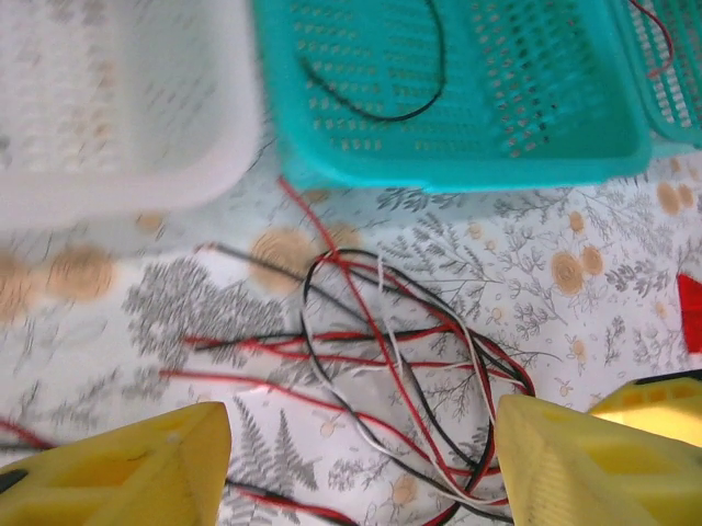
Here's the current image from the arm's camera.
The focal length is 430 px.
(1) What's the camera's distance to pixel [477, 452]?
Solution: 29.6 centimeters
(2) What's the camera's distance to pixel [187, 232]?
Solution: 24.2 centimeters
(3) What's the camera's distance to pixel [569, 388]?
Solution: 34.9 centimeters
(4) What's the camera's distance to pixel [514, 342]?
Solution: 33.3 centimeters
